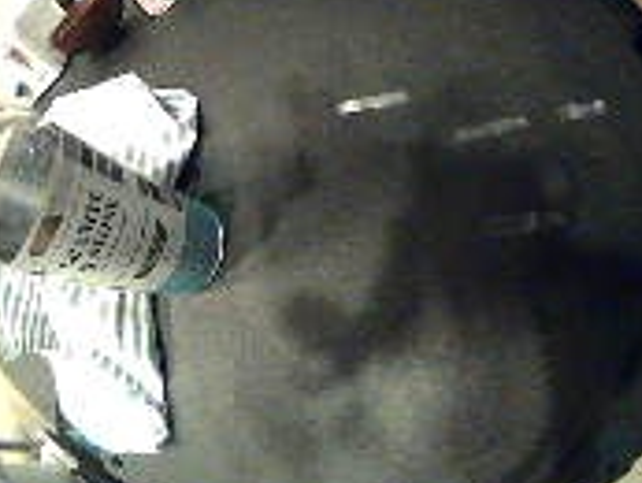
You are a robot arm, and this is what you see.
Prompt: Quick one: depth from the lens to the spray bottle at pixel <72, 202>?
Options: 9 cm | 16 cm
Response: 9 cm

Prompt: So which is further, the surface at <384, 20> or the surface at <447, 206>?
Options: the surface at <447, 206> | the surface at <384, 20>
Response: the surface at <384, 20>

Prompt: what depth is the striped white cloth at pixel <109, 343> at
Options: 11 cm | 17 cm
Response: 17 cm

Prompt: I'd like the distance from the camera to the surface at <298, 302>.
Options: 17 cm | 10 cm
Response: 17 cm

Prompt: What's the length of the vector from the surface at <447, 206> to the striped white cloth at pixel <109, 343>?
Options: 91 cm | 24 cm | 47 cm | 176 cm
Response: 24 cm

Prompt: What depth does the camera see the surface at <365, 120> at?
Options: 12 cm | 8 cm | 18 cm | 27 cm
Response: 18 cm

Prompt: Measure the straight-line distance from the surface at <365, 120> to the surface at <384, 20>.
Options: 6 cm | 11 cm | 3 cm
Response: 11 cm

